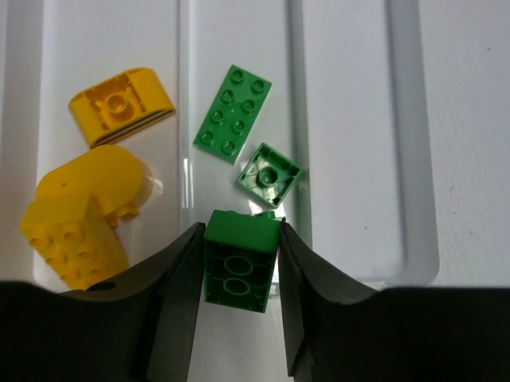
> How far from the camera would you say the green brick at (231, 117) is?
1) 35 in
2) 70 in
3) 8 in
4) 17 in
3
